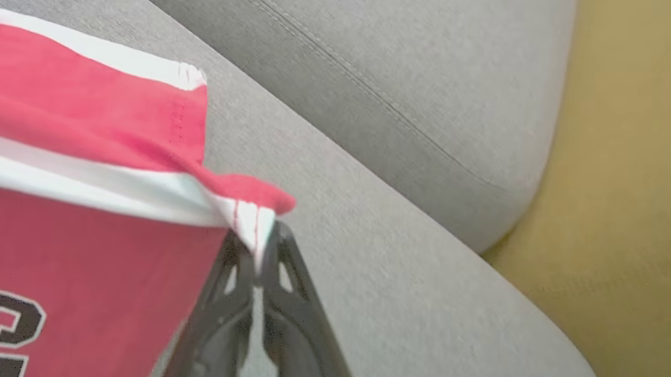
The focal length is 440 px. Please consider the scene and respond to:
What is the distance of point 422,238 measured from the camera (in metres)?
0.297

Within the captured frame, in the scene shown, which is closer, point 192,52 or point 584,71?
point 192,52

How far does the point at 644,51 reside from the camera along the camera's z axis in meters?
0.529

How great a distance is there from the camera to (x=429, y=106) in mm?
409

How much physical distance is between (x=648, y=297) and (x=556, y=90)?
24.6cm

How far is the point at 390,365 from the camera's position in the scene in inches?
9.07

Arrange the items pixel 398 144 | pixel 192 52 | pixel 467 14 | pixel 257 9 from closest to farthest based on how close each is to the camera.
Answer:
1. pixel 192 52
2. pixel 257 9
3. pixel 398 144
4. pixel 467 14

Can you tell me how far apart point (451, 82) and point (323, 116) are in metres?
0.120

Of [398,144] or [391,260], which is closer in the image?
[391,260]

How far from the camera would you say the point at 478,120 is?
1.425ft

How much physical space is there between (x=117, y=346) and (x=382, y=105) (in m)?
0.303

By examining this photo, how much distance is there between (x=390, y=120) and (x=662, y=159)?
8.84 inches

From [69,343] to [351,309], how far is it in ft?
0.444

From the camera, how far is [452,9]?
1.498 ft

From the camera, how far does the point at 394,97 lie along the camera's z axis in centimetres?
39.8

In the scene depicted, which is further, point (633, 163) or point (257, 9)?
point (633, 163)

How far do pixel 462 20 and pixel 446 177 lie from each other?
158 millimetres

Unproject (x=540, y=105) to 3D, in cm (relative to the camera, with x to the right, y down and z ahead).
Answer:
(20.7, -8.5, 50.1)

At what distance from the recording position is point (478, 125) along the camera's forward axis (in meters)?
0.434

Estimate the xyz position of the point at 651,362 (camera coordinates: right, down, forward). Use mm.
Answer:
(272, 152, 424)

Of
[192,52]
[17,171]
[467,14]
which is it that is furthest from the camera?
[467,14]

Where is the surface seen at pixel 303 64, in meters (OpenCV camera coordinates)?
(-0.028, -0.105, 0.380)

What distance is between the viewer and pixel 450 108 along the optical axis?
41.9cm
